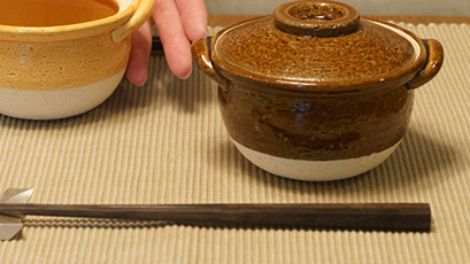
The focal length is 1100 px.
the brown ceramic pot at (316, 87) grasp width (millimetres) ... 115
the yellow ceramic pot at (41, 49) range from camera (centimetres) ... 61
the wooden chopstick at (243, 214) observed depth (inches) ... 21
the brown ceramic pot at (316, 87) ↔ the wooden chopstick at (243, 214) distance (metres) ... 0.07
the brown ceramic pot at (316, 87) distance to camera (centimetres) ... 52
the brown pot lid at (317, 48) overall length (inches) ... 4
